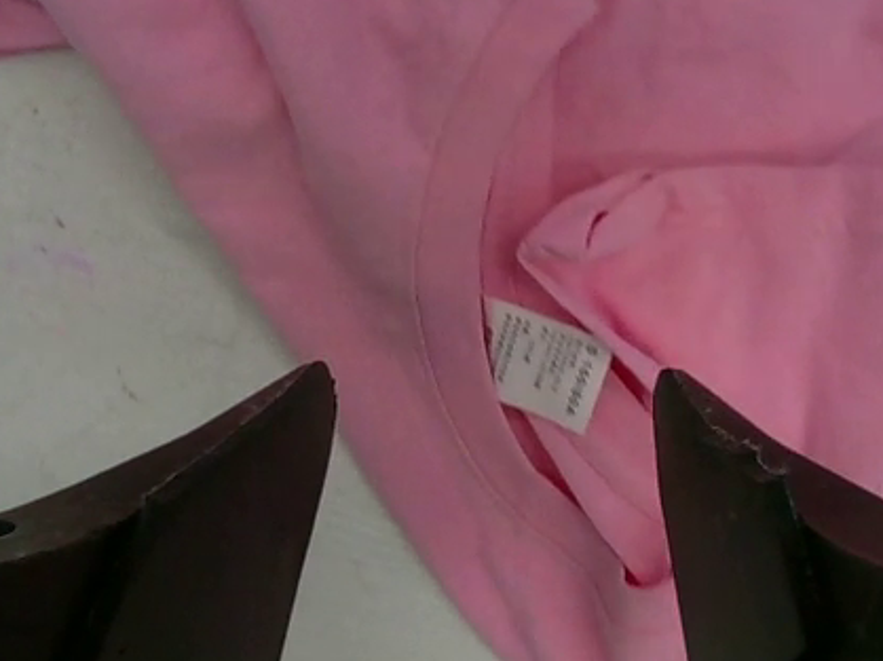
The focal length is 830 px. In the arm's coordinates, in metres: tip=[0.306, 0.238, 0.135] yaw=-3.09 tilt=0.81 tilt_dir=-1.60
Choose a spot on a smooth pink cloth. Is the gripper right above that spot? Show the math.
Smooth pink cloth: at (725, 72)
Going straight down, the gripper lands at: (478, 329)
Error right in the image: about 0.081 m
Error up in the image: about 0.081 m
Image right, in the arm's axes = (cos(yaw), sin(yaw)) = (cos(-3.09), sin(-3.09)) = (-0.999, -0.052)
Image up, in the arm's axes = (-sin(yaw), cos(yaw)) = (0.052, -0.999)
Move = error right * image right + error up * image up = 0.081 * (-0.999, -0.052) + 0.081 * (0.052, -0.999) = (-0.077, -0.085) m
New position = tip + move = (0.306, 0.238) + (-0.077, -0.085) = (0.229, 0.153) m
Length of the move = sqrt((-0.077)^2 + (-0.085)^2) = 0.115 m
Lined up (within 0.02 m)? 0.115 >= 0.02, so no
